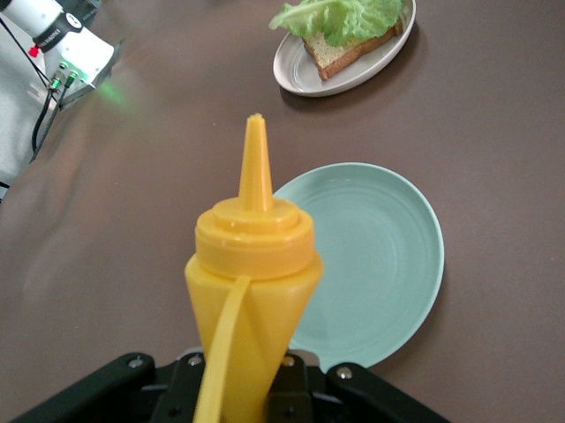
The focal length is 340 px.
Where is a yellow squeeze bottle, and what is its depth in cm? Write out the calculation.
Pixel: (253, 270)
Edge pixels: (194, 255), (308, 300)
Span in pixels = sqrt((308 - 194)^2 + (300 - 255)^2) = 123 px
Actual span: about 4.0 cm
Distance from the camera = focal length * actual span / span in pixels = 340 * 4.0 / 123 = 11.1 cm
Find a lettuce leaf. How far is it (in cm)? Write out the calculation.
Pixel: (344, 19)
Edge pixels: (269, 22), (395, 22)
Span in pixels = 395 - 269 = 126 px
Actual span: about 16.1 cm
Distance from the camera = focal length * actual span / span in pixels = 340 * 16.1 / 126 = 43.4 cm
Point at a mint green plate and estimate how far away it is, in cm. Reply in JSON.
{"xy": [380, 241], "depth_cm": 30.7}
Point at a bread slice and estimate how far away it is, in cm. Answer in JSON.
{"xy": [332, 59], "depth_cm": 43.8}
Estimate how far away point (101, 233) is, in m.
0.55
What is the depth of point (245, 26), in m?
0.66
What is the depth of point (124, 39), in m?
1.01
